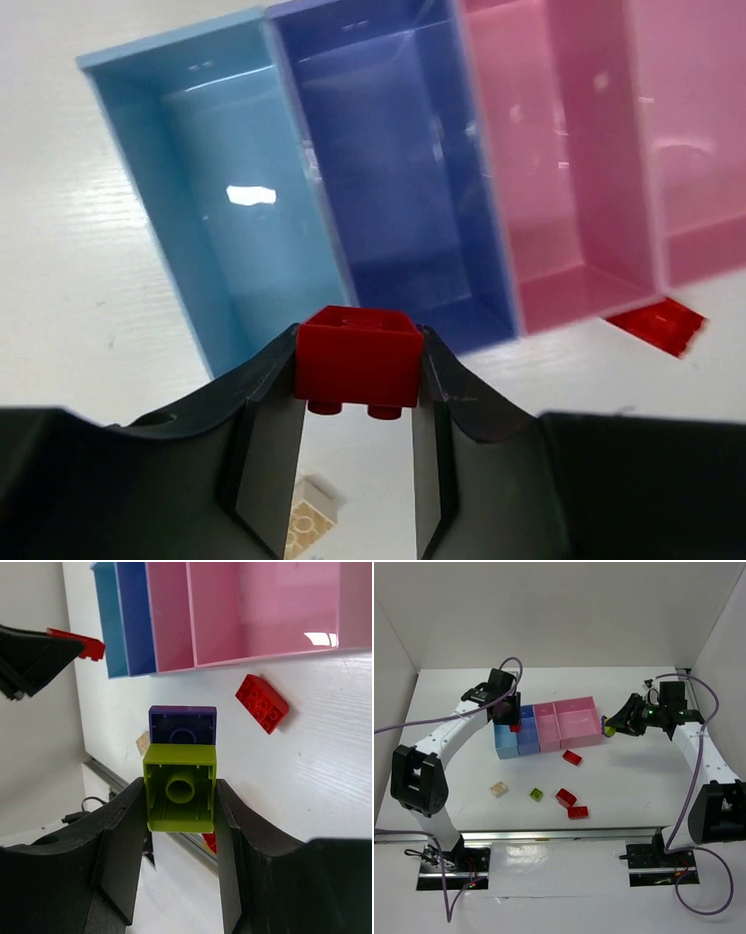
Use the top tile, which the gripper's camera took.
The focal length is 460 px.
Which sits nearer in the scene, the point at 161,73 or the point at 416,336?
the point at 416,336

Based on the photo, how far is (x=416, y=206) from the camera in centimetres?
27.1

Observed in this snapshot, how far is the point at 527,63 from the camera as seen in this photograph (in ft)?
0.837

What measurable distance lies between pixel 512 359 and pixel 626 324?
0.245 ft

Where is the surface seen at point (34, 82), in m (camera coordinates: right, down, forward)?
(-0.177, -0.106, 0.237)

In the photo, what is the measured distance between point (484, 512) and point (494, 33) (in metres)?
0.261

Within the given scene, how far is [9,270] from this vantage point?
26.1cm

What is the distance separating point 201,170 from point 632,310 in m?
0.274

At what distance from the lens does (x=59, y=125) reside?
9.59 inches

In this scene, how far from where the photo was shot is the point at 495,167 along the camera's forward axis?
26.9 cm

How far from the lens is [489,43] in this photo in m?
0.250

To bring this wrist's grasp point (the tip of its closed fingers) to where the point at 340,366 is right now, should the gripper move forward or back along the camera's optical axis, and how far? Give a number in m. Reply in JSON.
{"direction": "back", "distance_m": 0.034}

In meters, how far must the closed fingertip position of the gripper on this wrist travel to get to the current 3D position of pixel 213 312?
0.117

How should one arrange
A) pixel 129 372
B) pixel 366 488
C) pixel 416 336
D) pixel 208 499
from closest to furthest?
1. pixel 208 499
2. pixel 416 336
3. pixel 129 372
4. pixel 366 488

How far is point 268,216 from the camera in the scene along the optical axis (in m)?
0.264

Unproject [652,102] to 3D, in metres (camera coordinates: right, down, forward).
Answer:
(0.165, -0.107, 0.267)

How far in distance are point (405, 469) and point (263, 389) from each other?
0.259 m

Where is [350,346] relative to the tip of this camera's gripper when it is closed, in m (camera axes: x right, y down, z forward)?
(0.001, -0.001, -0.034)

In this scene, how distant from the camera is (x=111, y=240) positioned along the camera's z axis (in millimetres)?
262

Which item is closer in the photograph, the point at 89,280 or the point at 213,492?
the point at 213,492

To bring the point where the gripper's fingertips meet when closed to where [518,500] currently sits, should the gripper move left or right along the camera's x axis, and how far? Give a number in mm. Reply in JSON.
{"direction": "right", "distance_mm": 20}

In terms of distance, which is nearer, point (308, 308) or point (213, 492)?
point (213, 492)

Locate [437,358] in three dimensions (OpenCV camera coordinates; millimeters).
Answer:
(15, 18, 109)

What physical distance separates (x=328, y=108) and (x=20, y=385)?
0.827 feet

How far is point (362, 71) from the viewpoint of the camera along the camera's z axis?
0.249m

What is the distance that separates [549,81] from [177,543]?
279 millimetres

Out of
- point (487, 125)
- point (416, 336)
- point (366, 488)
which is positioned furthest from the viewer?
point (366, 488)
